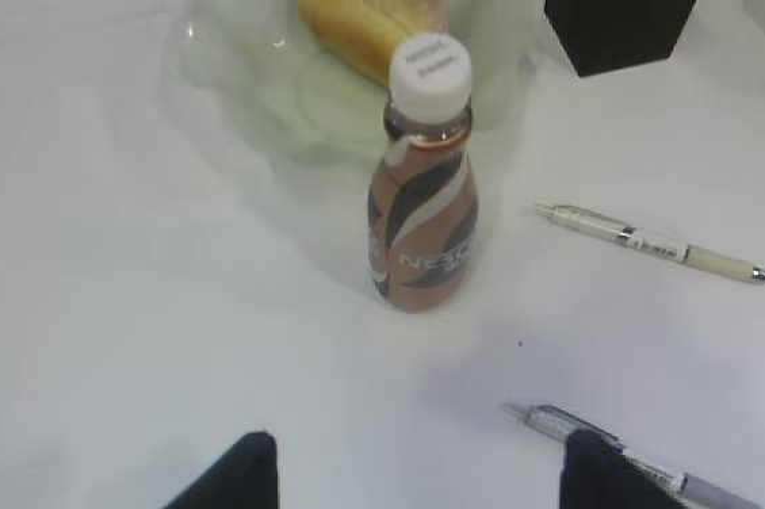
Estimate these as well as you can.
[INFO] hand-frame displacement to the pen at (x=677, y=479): Right: 13.4 cm / down: 13.5 cm / forward: 18.8 cm
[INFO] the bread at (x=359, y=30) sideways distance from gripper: Left: 3.5 cm
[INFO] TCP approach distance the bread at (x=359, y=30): 35.5 cm
